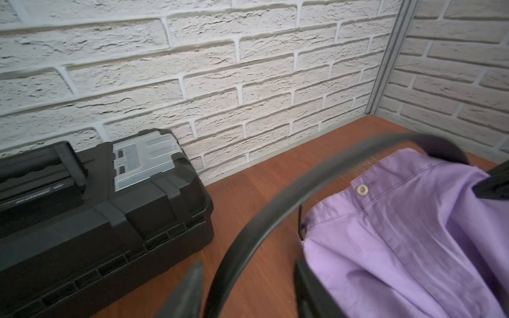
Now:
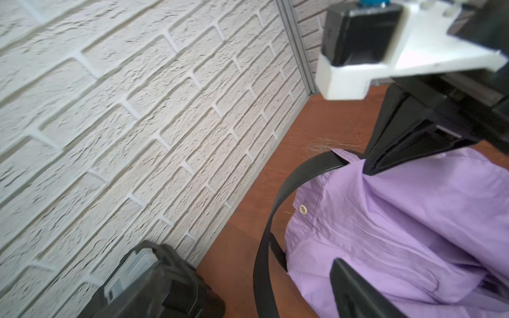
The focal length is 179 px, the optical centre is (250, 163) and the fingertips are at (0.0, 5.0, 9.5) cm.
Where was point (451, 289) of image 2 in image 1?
out of view
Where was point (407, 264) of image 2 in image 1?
[455, 287]
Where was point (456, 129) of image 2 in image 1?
out of view
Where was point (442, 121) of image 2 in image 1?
out of view
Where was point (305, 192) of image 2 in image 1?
[380, 173]
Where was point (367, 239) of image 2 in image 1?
[425, 245]
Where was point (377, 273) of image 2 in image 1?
[410, 281]
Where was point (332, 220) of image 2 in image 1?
[394, 211]
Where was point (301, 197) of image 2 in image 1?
[370, 177]
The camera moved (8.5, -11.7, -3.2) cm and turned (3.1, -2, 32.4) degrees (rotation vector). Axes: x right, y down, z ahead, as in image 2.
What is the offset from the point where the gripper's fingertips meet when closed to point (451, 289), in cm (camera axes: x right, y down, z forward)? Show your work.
Match in image 1: out of view, so can't triangulate
Depth: about 19.6 cm
Right of the camera: about 22.1 cm
Down from the camera: about 12.9 cm
Offset = (right, down, depth) - fingertips = (22.1, 12.9, 19.6) - (0.0, 5.0, 9.5) = (22.1, 7.9, 10.1) cm
If I closed now, would that point be between the fingertips? no
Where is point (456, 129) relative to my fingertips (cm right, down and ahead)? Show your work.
Match in image 1: out of view, so can't triangulate
Depth: about 13.5 cm
Right of the camera: about 15.6 cm
Down from the camera: about -2.4 cm
Offset = (right, down, depth) - fingertips = (15.6, -2.4, 13.5) - (0.0, 5.0, 9.5) = (15.6, -7.4, 4.0) cm
If I closed now, would that point be between the fingertips? no
